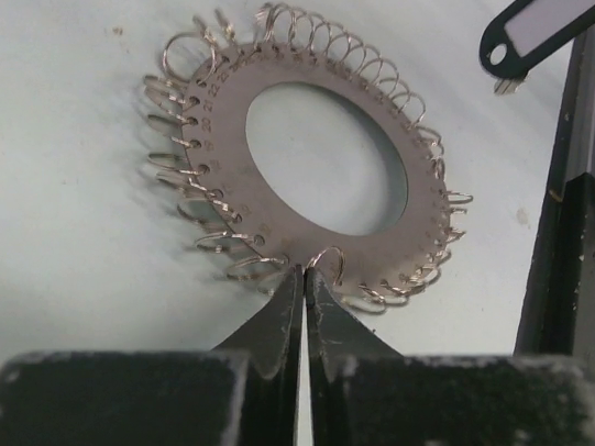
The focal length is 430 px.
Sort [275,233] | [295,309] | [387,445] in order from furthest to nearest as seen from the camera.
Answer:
[275,233] → [295,309] → [387,445]

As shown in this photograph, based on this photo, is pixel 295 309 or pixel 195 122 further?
pixel 195 122

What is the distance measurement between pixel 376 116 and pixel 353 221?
0.066m

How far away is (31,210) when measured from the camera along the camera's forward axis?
0.139 meters

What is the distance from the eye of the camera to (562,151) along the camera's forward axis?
1.223ft

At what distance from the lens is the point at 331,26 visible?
25.2cm

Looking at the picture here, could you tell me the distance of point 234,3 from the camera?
0.721 ft

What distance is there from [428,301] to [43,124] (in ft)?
0.589

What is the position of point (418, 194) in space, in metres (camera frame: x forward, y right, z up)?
(0.218, 0.062, 0.014)

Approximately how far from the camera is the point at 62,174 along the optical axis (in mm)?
148

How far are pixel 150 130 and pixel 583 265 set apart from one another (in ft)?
0.955

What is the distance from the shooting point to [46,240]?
0.138 metres

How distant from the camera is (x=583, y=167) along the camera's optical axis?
358 mm

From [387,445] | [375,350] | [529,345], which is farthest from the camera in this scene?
[529,345]

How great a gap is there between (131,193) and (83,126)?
0.099ft

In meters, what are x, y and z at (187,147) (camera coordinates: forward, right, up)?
(0.168, -0.043, 0.029)

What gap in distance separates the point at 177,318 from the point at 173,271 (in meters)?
0.016

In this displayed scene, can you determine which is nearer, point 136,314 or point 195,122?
point 136,314

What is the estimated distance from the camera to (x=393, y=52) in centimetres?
27.5

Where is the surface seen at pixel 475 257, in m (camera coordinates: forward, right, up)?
(0.241, 0.101, -0.020)

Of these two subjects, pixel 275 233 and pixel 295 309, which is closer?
pixel 295 309

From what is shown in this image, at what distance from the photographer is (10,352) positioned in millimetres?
123

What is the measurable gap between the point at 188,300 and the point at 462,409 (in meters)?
0.132
